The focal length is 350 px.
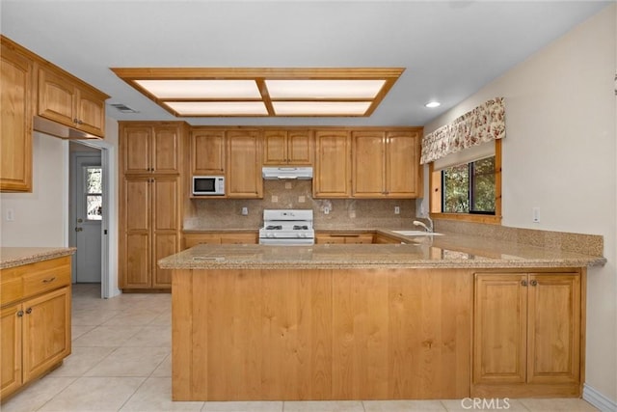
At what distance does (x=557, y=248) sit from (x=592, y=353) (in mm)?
650

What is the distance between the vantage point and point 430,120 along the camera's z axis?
458cm

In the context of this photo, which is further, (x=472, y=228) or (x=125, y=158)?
(x=125, y=158)

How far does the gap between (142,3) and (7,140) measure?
1355 millimetres

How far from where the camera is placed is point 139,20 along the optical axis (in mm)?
2100

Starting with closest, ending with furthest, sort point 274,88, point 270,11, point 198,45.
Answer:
1. point 270,11
2. point 198,45
3. point 274,88

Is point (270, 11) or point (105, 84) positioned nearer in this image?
point (270, 11)

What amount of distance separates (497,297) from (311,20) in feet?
6.57

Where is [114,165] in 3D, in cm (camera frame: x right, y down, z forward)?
(-255, -53, 459)

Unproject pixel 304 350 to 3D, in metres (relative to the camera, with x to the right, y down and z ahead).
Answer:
(-0.03, 0.86, 2.09)

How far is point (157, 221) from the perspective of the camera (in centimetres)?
466

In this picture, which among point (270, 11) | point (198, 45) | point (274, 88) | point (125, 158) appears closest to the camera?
point (270, 11)

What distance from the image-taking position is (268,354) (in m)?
2.08

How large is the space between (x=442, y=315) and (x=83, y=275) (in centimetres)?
543

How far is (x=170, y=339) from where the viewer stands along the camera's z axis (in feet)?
10.2

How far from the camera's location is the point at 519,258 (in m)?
2.05

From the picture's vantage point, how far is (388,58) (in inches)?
103

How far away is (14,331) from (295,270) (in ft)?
5.55

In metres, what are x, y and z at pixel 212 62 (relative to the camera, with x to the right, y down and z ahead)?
(-0.74, -1.10, 2.69)

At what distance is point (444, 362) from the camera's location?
6.90ft

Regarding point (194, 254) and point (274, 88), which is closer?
point (194, 254)

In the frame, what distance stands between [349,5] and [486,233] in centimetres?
237

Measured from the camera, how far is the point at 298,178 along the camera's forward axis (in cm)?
496
